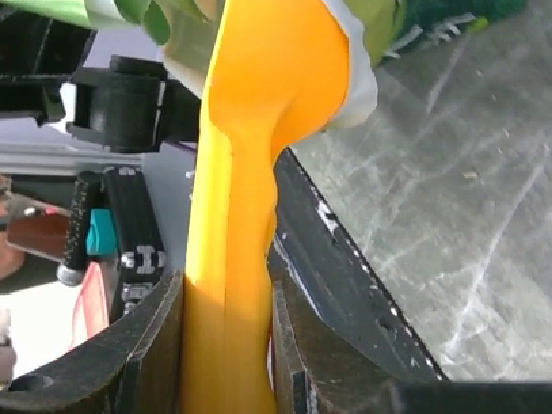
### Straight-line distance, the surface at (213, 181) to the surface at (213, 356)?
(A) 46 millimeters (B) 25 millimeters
(A)

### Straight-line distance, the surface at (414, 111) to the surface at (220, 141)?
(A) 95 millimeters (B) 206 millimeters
(B)

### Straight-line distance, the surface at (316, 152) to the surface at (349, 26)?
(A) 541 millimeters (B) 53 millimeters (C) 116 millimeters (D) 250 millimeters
(D)

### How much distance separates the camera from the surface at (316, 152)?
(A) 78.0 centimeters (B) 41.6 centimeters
(B)

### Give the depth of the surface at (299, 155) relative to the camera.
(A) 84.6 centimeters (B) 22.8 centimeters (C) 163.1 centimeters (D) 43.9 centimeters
(D)

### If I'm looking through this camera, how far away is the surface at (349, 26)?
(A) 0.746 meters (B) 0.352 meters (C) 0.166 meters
(C)

